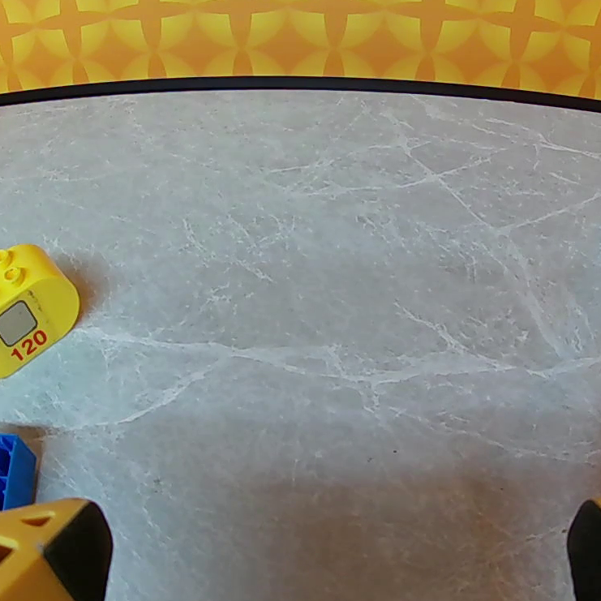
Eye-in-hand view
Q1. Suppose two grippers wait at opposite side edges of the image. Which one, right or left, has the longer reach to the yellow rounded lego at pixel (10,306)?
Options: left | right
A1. right

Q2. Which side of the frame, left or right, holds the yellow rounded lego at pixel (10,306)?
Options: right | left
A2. left

